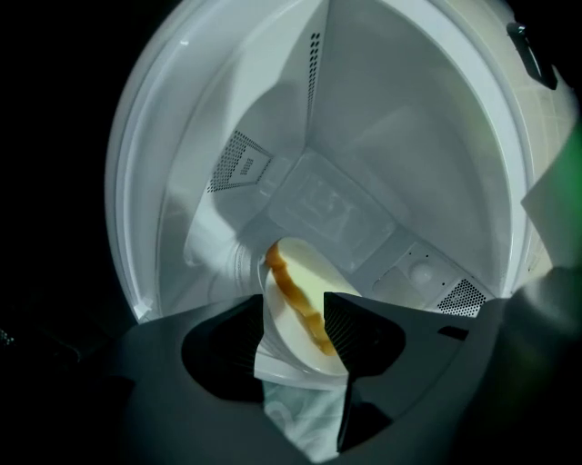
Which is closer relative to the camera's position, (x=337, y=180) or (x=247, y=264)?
(x=247, y=264)

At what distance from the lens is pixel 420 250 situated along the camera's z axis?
20.2 cm

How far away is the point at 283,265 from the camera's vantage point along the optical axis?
0.443 ft

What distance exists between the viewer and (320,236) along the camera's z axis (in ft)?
1.024

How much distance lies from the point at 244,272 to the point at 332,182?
23.1 cm

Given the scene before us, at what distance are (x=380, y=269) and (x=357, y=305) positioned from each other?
0.856 ft

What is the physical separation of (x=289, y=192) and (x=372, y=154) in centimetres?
16.5

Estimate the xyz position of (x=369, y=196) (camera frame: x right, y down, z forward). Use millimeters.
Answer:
(161, -71, 263)

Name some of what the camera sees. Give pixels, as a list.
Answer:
- white plate (285,326)
- brown crust (294,292)

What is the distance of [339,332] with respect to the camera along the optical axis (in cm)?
7.3

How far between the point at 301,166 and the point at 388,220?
0.228 m

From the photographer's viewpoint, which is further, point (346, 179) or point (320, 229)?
point (320, 229)

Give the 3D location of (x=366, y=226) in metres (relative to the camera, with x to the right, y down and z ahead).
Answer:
(0.171, -0.009, 0.295)

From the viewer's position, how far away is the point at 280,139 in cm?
15.7

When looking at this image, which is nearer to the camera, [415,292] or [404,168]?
[404,168]

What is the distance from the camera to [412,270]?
199mm

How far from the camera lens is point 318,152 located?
0.757ft

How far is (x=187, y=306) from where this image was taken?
0.077 meters
